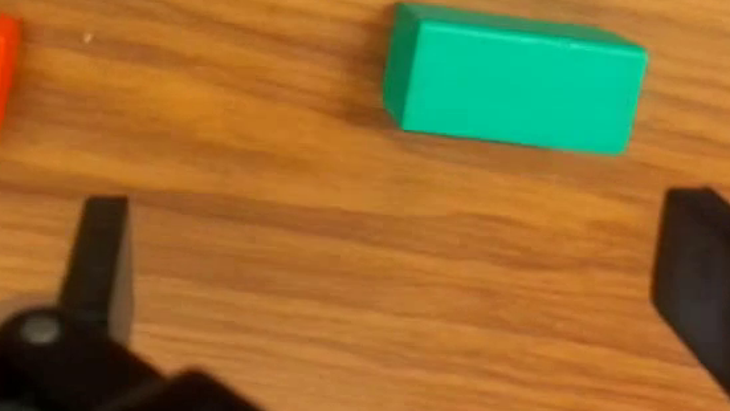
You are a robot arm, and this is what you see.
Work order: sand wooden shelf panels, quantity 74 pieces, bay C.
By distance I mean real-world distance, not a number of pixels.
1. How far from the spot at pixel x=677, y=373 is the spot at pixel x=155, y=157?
185 mm
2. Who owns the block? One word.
Unknown
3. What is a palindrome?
A palindrome is a word or phrase that reads the same forwards and backwards.
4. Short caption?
Green block on a wooden surface
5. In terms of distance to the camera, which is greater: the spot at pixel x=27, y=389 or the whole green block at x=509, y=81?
the whole green block at x=509, y=81
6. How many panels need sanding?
74 pieces
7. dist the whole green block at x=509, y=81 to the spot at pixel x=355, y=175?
57 mm
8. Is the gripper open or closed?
The gripper is open.
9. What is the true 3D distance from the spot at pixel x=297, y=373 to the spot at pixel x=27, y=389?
216 mm
